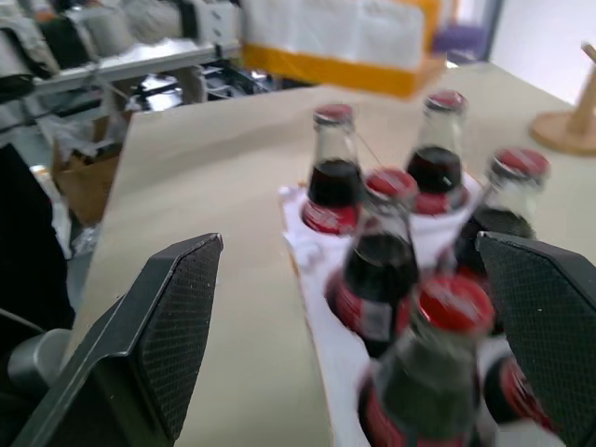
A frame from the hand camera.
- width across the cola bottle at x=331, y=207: 3.5 centimeters
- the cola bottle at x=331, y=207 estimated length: 9.6 centimeters
